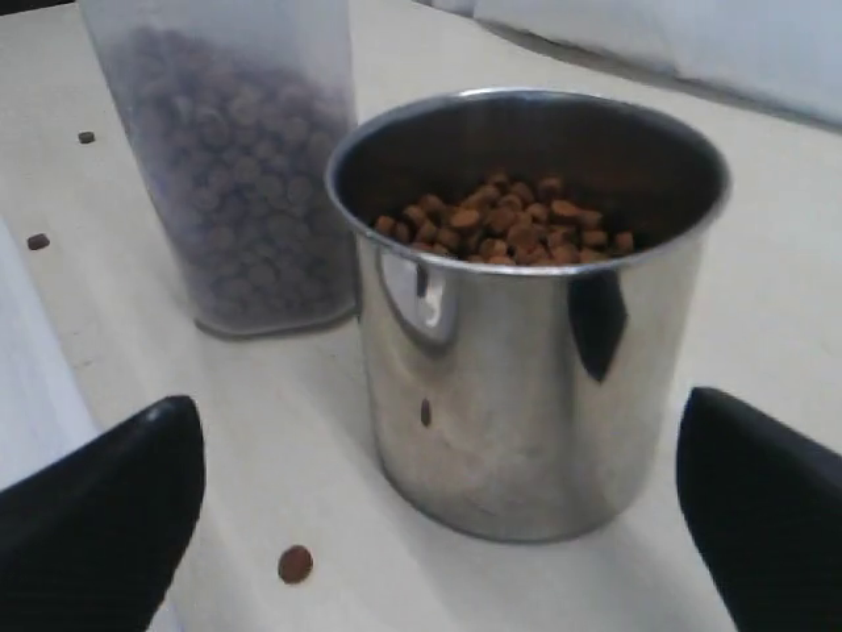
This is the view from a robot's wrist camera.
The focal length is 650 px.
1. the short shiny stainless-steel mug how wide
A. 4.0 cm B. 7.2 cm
B. 7.2 cm
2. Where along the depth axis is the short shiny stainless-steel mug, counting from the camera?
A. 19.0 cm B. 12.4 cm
B. 12.4 cm
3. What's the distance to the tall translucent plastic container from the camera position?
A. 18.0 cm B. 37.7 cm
A. 18.0 cm
